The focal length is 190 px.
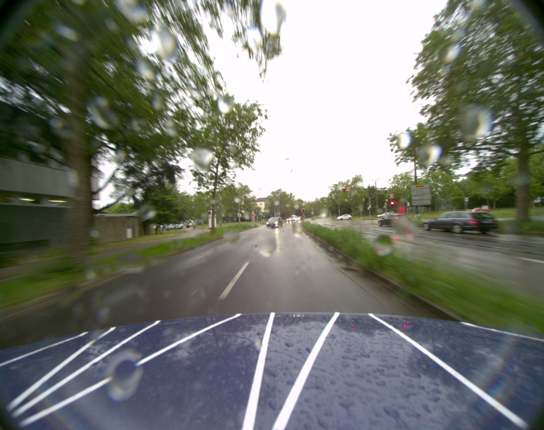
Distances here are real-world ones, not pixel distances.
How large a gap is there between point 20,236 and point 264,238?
15124 millimetres

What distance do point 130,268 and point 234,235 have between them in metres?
12.8

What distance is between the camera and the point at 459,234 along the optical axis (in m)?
12.6

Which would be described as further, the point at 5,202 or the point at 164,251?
the point at 5,202

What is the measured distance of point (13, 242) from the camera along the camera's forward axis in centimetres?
1140

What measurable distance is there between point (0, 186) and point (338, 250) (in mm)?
18316

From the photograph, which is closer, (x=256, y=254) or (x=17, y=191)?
(x=256, y=254)

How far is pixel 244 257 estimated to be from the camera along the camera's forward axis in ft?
27.2

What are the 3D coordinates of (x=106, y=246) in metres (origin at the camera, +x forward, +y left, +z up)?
(13.24, 11.56, -2.06)

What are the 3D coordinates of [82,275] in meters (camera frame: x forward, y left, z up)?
(5.28, 5.27, -1.60)

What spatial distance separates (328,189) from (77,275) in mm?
78774

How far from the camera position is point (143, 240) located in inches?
750

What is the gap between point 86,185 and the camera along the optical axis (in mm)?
12966

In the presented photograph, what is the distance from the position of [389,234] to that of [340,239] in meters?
8.86

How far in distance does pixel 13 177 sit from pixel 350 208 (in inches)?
3293

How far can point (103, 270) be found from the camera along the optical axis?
20.1 ft

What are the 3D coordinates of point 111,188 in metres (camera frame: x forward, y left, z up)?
(12.70, 10.74, 1.93)

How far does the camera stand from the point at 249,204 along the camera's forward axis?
248ft

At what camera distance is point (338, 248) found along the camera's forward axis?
25.6 ft

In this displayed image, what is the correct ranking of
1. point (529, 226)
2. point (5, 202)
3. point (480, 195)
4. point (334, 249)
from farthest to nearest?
point (480, 195)
point (529, 226)
point (5, 202)
point (334, 249)

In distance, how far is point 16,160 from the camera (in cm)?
1139

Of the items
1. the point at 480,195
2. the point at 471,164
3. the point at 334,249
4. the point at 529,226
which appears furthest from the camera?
the point at 480,195

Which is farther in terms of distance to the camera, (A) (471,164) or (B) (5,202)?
(A) (471,164)
